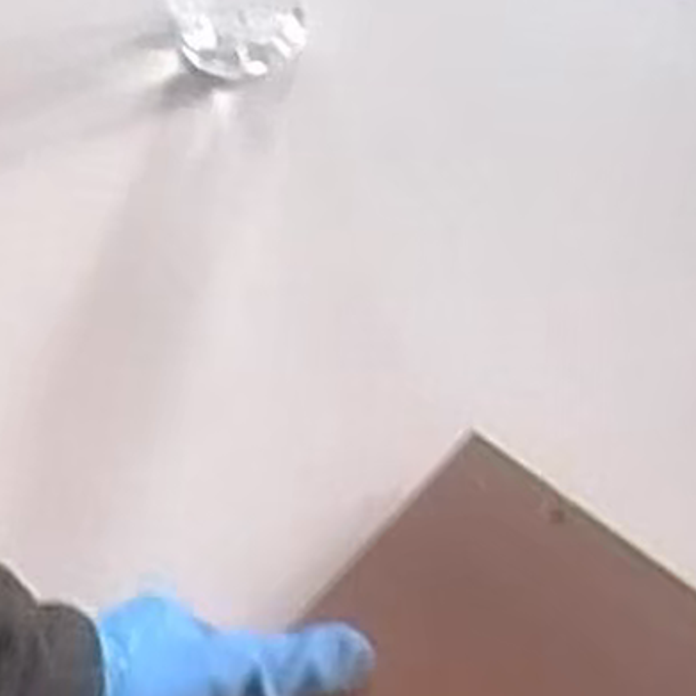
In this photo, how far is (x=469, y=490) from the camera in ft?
1.78

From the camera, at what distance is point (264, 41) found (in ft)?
2.43

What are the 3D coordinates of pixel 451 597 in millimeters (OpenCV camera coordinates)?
(40, 93, 519)

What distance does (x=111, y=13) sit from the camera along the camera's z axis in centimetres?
79.9

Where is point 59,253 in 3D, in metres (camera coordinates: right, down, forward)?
(-0.148, -0.050, 0.726)

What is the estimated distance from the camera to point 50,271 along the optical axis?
724mm

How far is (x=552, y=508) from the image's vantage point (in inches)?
20.91

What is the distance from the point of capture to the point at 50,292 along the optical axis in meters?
0.72

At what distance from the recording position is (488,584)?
0.52m

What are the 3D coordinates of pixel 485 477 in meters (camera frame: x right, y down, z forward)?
(0.055, 0.052, 0.544)

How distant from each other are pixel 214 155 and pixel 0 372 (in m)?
0.15

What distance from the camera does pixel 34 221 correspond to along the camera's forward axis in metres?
0.74

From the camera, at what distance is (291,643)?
0.50 metres
